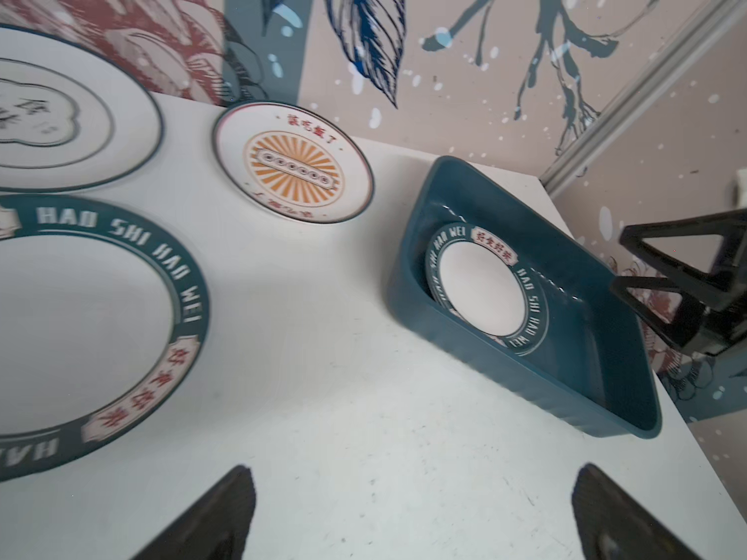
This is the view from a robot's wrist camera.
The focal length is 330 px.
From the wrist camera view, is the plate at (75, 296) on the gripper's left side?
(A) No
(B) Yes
B
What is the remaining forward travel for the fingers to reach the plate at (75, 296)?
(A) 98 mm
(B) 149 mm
B
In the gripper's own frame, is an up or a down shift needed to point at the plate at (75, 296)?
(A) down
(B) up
A
